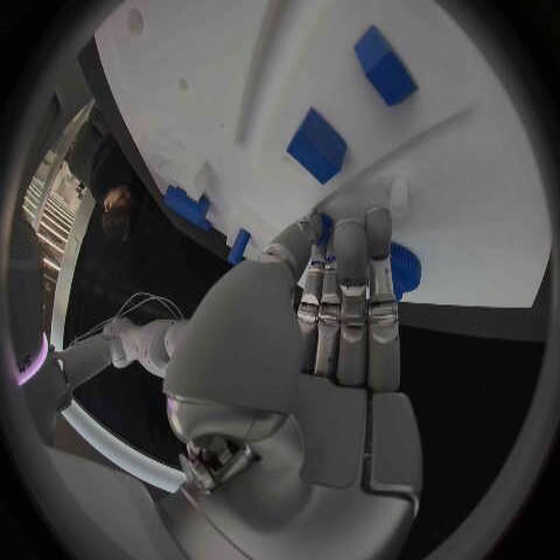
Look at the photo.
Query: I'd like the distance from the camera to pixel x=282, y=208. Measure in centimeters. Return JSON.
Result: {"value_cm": 13.5}
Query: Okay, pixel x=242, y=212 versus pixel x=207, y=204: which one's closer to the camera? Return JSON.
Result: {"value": "pixel x=242, y=212"}
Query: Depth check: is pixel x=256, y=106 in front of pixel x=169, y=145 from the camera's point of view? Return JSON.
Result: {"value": true}
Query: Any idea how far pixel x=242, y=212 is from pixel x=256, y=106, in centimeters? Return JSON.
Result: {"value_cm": 10.6}
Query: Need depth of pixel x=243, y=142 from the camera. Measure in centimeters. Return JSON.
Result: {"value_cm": 8.9}
